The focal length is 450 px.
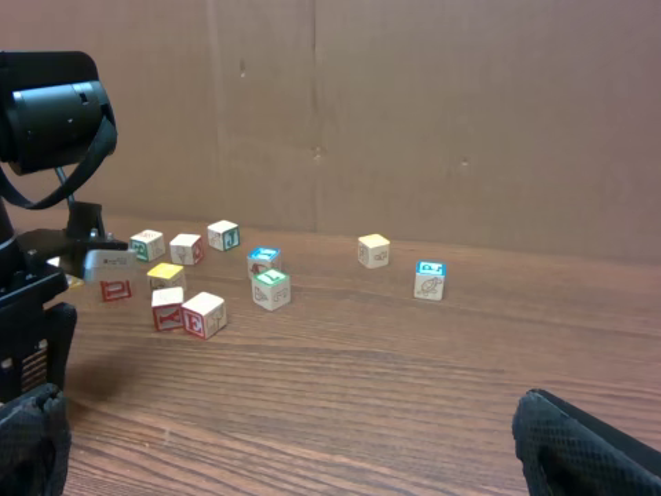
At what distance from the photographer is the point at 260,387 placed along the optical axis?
362mm

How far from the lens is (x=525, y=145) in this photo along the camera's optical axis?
54.1cm

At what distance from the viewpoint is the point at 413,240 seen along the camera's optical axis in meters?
0.62

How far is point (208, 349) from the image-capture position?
40.5 cm

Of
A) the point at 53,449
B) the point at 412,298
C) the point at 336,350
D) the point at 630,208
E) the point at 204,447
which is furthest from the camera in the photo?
the point at 630,208

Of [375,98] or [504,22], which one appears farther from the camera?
[375,98]

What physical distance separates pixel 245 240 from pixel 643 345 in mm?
461

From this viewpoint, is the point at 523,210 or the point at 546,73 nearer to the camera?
the point at 546,73

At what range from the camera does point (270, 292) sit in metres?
0.45

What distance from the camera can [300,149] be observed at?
0.60 meters

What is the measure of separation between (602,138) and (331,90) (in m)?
0.32

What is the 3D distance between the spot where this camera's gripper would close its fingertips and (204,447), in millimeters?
250

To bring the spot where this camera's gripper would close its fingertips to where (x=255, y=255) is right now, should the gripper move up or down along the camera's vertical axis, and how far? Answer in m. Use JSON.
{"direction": "up", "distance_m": 0.026}

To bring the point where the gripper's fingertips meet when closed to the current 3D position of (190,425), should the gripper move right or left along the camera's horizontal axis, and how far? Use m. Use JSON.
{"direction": "left", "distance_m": 0.097}

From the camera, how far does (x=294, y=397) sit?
1.158 feet

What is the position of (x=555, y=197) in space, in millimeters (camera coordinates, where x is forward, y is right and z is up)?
(558, 272, 61)

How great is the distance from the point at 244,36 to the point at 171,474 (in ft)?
1.64

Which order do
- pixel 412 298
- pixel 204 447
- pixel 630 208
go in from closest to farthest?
pixel 204 447
pixel 412 298
pixel 630 208

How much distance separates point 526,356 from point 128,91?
613mm

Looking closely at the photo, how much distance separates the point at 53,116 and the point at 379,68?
15.57 inches

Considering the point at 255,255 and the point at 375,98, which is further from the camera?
the point at 375,98

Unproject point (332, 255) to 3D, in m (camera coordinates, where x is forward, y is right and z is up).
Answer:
(0.583, 0.002, -0.010)

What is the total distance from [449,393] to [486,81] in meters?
0.35

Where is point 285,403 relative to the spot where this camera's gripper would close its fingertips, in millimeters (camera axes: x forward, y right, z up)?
(252, -29, -86)

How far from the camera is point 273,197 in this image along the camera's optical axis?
644mm

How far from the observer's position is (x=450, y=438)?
31.9cm

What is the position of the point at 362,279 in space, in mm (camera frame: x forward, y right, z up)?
(526, 37, -36)
